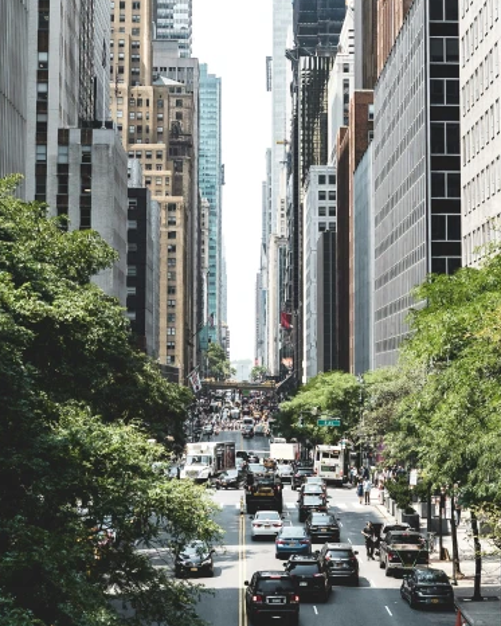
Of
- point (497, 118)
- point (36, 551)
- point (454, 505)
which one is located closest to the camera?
point (36, 551)

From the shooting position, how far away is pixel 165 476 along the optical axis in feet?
94.8

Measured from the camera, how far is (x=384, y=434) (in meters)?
71.7

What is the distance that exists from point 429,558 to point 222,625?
19.4 meters

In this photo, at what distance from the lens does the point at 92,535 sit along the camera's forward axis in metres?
25.9

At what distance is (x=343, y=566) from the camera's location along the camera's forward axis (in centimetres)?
5190

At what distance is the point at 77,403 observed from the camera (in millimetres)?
30779

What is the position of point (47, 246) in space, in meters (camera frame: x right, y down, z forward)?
(-6.05, -1.98, 36.76)

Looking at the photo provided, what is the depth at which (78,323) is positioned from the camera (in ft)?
94.9

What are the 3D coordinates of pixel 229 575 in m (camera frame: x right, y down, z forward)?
(-0.94, 11.51, 53.46)

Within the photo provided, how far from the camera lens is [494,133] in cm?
7766

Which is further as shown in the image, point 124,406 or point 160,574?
point 124,406

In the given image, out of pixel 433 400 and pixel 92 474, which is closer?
pixel 92 474

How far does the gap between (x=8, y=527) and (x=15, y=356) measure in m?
3.01

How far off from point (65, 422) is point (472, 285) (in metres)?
22.9

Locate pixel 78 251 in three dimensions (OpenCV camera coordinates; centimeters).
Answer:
(-544, -193, 3902)

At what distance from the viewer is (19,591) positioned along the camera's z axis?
20201 millimetres

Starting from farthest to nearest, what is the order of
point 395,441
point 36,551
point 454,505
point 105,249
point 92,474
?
point 395,441
point 454,505
point 105,249
point 92,474
point 36,551

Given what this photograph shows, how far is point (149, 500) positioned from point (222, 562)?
33.3 m

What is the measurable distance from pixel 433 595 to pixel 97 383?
1642 centimetres

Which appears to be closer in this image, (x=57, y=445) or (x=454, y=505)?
(x=57, y=445)

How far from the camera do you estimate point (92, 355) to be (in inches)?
1338

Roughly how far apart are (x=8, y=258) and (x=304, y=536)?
111 ft
